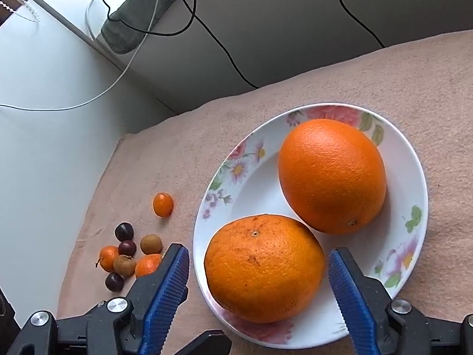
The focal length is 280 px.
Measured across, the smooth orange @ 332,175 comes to 6.3 cm.
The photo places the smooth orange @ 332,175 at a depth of 14.1 cm.
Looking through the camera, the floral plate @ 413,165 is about 14.6 cm away.
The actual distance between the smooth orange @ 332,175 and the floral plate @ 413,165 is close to 5.4 cm.
